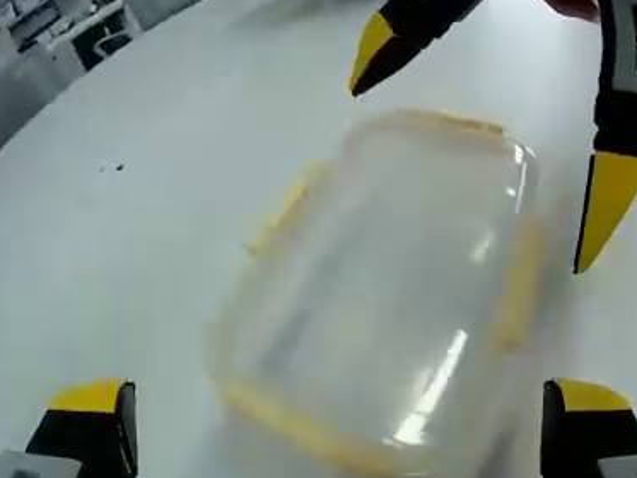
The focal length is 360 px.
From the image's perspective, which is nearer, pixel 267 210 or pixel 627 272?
pixel 627 272

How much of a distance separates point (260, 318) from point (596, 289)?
21.7 cm

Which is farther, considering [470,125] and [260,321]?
[470,125]

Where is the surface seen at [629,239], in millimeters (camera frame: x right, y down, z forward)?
(221, 5, 189)

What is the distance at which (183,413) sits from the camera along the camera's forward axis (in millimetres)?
193

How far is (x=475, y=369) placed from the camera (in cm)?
17.4

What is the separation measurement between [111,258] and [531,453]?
0.34 metres

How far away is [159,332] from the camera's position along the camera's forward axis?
0.23 metres

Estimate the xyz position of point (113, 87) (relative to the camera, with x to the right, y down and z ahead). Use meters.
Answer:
(-0.418, -0.289, 0.594)

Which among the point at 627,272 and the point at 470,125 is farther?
the point at 470,125

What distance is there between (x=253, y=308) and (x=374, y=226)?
0.10 metres

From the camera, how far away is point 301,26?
54.0 centimetres

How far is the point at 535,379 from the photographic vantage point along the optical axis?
6.30 inches

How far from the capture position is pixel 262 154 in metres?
0.33

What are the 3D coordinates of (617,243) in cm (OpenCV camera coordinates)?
(20.9, 0.7, 19.1)

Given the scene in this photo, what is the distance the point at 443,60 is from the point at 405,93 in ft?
0.31

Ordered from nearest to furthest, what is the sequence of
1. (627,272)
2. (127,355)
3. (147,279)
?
(627,272)
(127,355)
(147,279)

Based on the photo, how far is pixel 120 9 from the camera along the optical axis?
2.14 meters

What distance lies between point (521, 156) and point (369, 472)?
258mm

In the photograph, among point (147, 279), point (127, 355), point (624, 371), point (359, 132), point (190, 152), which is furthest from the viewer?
point (190, 152)

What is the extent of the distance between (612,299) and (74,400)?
270 millimetres

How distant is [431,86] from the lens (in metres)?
0.35

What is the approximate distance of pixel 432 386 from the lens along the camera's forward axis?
0.17m
